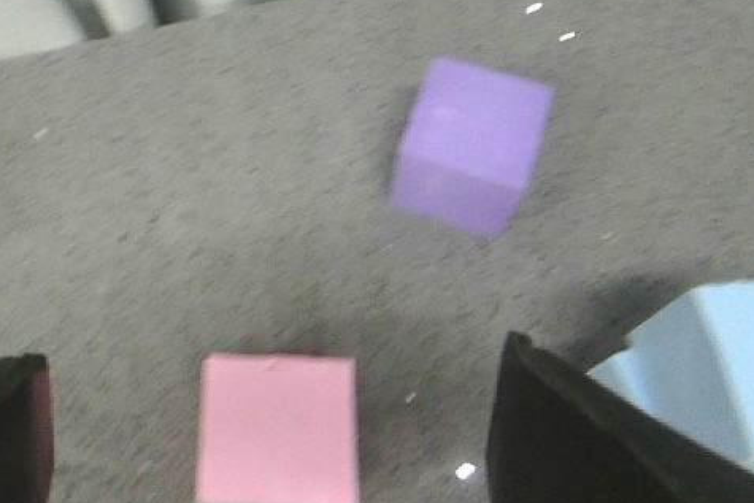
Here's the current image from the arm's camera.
> Horizontally in the image, is the lighter purple cube seen at (478, 121) on the left or the right of the blue block seen at (694, 367)?
left
> Is the lighter purple cube seen at (478, 121) under 100 millimeters wide? (yes/no)
Yes
> If the lighter purple cube seen at (478, 121) were slid to the blue block seen at (694, 367), which way would it move in the image, down or up?
down
